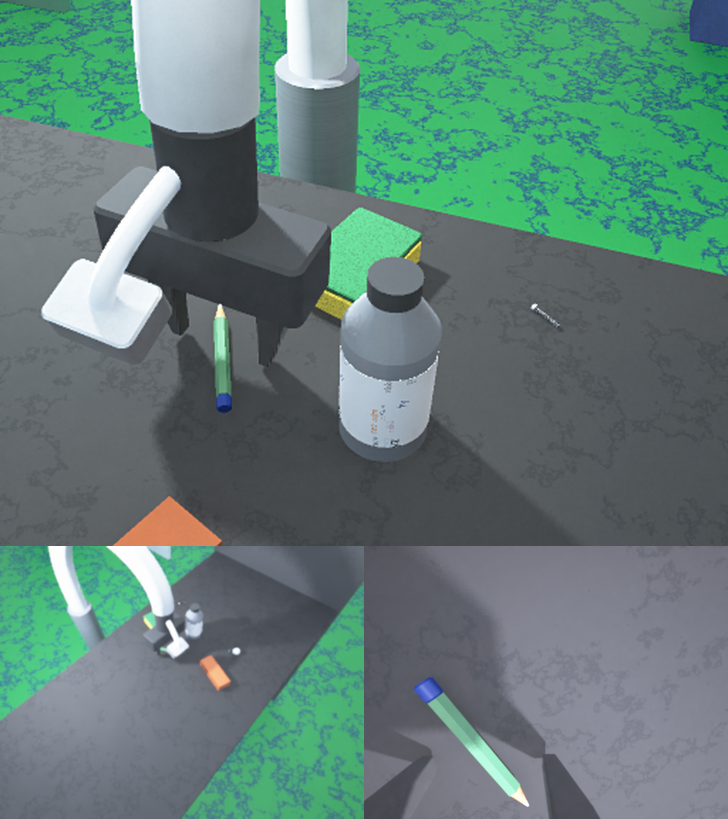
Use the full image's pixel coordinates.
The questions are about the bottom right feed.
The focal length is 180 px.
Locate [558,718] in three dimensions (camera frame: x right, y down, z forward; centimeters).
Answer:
(0.6, 2.0, 10.2)

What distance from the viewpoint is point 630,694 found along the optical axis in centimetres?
10.4

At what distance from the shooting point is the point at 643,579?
87 mm

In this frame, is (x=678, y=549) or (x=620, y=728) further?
(x=620, y=728)

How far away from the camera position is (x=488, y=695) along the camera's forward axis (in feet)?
0.298

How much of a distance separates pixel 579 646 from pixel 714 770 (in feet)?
0.405

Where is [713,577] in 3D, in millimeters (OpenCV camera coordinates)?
(74, -47, 92)

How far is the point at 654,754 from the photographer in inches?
4.72

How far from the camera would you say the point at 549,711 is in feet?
0.326

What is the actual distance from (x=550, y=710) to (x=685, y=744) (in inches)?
3.40

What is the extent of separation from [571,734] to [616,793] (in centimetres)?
5.7

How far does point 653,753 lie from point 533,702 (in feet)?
0.269

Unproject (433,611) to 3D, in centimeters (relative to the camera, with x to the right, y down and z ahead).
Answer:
(-5.1, -3.2, 7.5)

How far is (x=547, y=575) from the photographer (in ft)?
0.259

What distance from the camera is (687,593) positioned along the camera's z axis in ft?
0.302

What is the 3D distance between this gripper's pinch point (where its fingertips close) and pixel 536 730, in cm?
3.2

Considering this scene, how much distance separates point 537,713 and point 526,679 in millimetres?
21

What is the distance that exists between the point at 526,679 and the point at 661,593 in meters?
0.073

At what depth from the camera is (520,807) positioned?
118 mm

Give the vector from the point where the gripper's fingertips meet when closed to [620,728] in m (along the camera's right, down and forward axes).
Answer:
(0.074, -0.019, 0.012)

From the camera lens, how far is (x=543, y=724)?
101 millimetres
